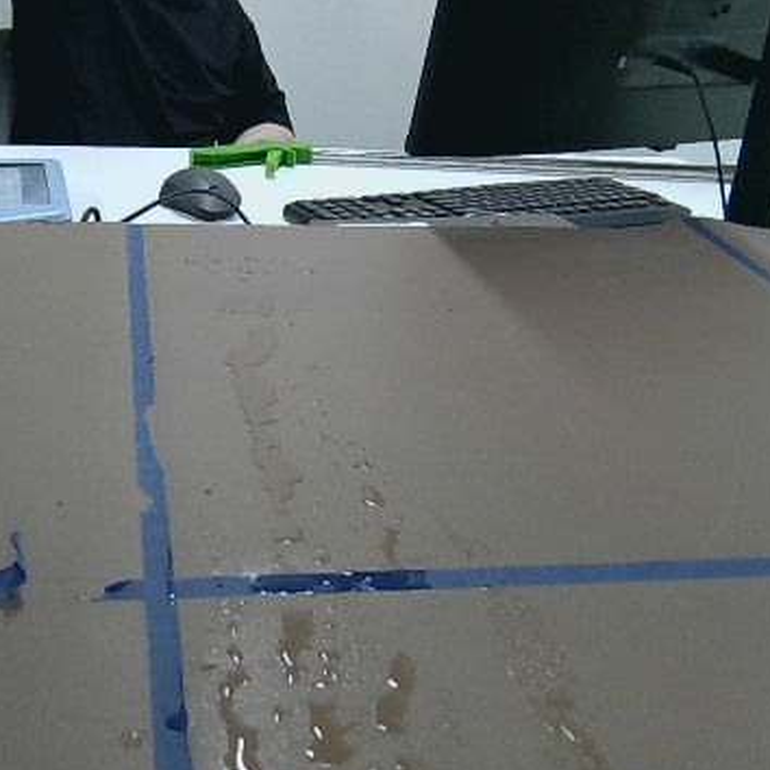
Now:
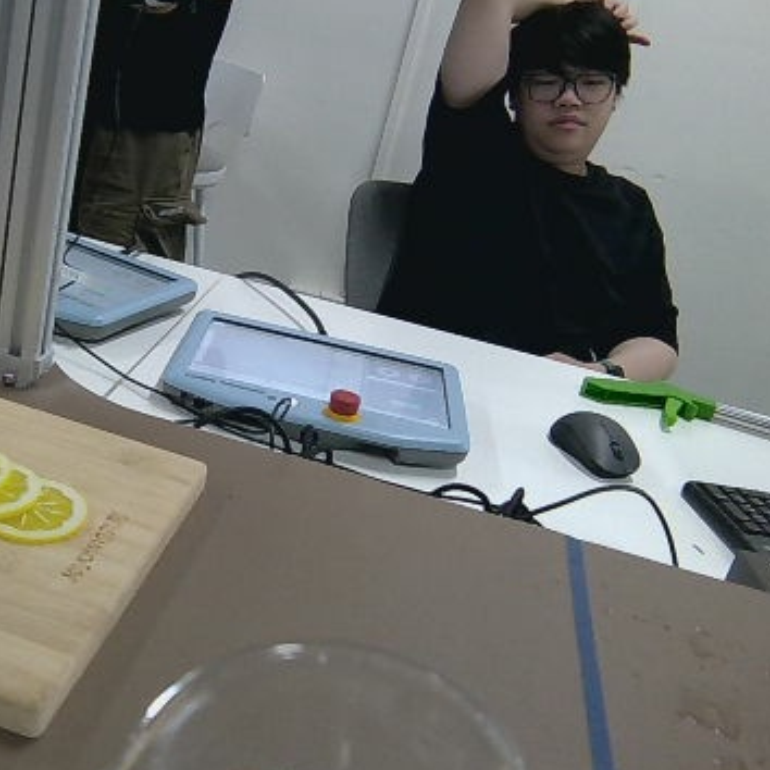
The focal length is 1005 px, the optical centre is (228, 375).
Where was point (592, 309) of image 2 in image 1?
[204, 105]
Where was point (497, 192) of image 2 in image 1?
[85, 12]
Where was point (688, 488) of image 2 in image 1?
[287, 210]
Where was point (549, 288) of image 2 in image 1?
[157, 93]
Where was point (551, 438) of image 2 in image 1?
[162, 202]
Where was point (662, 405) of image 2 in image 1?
[264, 159]
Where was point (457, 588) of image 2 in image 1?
[11, 275]
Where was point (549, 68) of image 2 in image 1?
out of view
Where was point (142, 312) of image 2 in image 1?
out of view
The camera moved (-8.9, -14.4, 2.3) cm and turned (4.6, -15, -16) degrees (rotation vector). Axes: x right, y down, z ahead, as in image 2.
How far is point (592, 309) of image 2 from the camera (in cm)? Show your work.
Same point in image 1: (204, 105)
Lens distortion: small
With the camera's turn undone = (204, 105) rotated by (-4.6, 15, 16) degrees = (533, 222)
Disparity in y = 222 - 309 = -87 px
Pixels from centre = 222 - 375 = -153 px
Depth = (focal length * move down - pixels from centre * move ahead) / disparity = (1005 * (-14.4) - (-153) * 2.3) / (-87) = (-14472 - (-351.9)) / (-87) = -14120.1 / (-87) = 162.3 cm
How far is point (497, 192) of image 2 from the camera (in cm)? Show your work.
Same point in image 1: (85, 12)
Lens distortion: small
With the camera's turn undone = (85, 12) rotated by (-4.6, 15, 16) degrees = (440, 109)
Disparity in y = 109 - 192 = -83 px
Pixels from centre = 109 - 375 = -266 px
Depth = (focal length * move down - pixels from centre * move ahead) / disparity = (1005 * (-14.4) - (-266) * 2.3) / (-83) = (-14472 - (-611.8)) / (-83) = -13860.2 / (-83) = 167.0 cm
